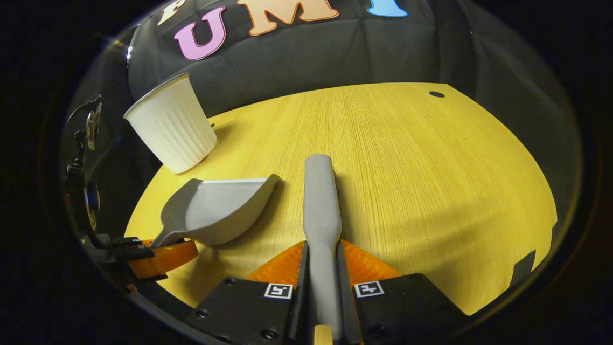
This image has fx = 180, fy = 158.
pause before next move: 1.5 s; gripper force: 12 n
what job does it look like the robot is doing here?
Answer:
sweeping up with a dustpan
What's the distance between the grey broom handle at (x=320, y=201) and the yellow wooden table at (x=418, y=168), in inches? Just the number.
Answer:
6.2
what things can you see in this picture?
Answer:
dustpan, grey handle, white ribbed bin, table, grippers, colorful letters
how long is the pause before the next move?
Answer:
1.5 s
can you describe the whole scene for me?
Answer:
a gripper with orange fingers holds a grey handle over a yellow wooden table, and another gripper at the left holds a grey dustpan. a white ribbed cup-shaped bin stands near the back left. behind the table is a black padded backdrop with colorful letters on it.
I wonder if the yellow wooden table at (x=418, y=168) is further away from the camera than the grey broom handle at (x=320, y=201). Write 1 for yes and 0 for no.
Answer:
1
